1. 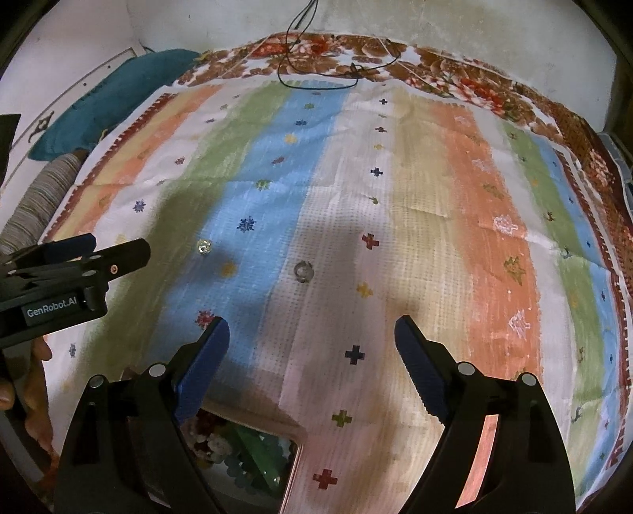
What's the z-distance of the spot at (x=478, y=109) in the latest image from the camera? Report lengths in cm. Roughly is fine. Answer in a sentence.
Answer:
That's 42 cm.
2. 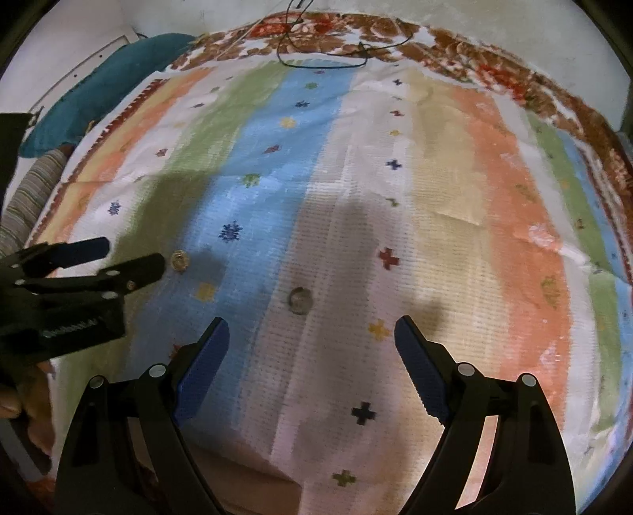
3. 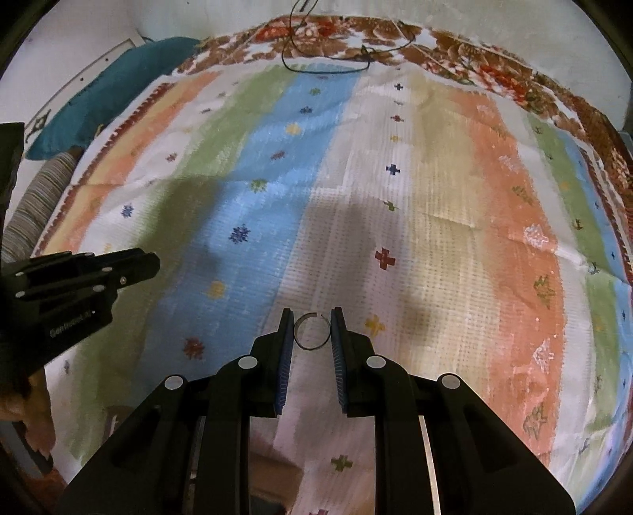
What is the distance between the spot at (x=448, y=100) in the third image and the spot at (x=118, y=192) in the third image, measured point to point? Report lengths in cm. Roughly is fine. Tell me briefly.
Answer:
About 59 cm.
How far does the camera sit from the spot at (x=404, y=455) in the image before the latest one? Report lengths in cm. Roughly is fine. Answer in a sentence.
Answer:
It's roughly 12 cm from the lens.
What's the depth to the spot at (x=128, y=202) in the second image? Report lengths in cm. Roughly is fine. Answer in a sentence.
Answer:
It's 24 cm away.
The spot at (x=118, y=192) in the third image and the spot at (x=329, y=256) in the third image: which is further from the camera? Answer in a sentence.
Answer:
The spot at (x=118, y=192) in the third image is deeper.
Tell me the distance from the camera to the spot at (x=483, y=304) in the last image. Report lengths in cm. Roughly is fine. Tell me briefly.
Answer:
Approximately 17 cm.
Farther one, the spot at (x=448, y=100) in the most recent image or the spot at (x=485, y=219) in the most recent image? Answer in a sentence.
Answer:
The spot at (x=448, y=100) in the most recent image is deeper.
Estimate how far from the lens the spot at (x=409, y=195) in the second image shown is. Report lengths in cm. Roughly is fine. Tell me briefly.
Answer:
Roughly 21 cm from the viewpoint.
